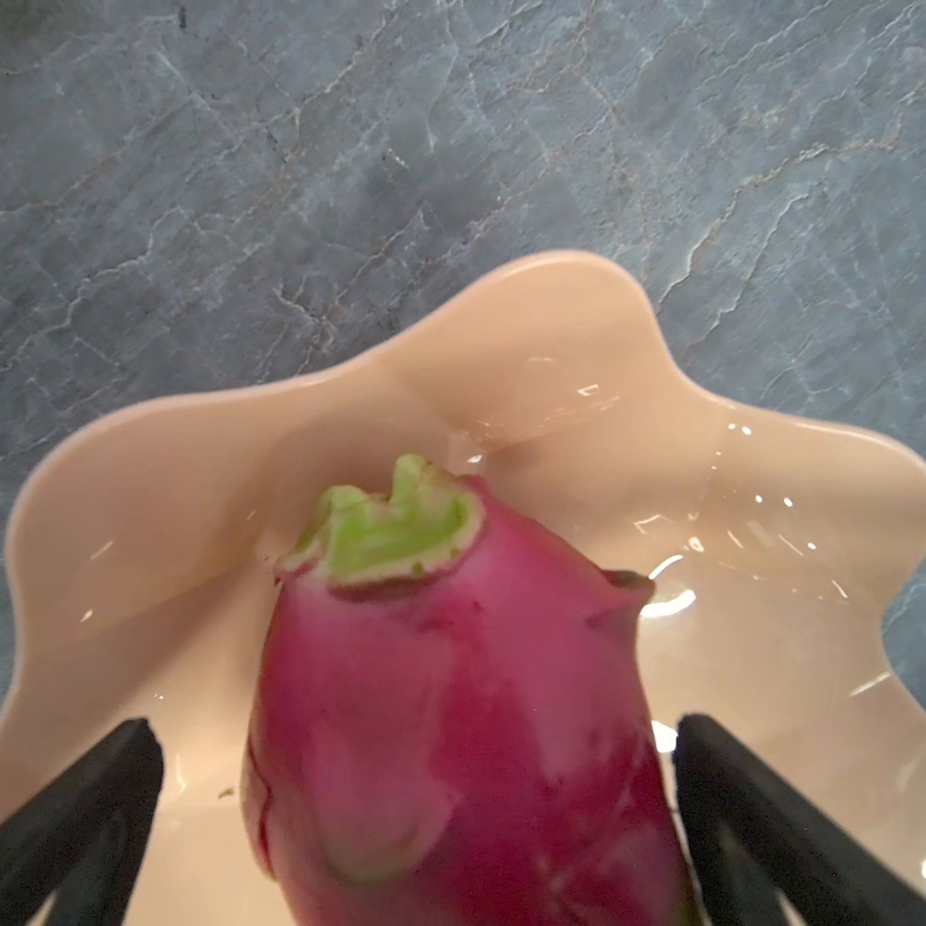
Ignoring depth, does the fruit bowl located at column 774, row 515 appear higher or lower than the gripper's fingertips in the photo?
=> The fruit bowl located at column 774, row 515 is higher in the photo.
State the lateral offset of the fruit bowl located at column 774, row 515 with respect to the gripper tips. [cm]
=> Close to 10.0 cm to the right.
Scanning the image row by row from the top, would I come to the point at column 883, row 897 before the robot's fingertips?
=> No.
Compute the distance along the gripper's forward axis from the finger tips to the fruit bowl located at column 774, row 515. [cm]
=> Roughly 5.3 cm.
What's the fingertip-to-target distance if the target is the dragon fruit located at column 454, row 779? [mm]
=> Looks like 26 mm.
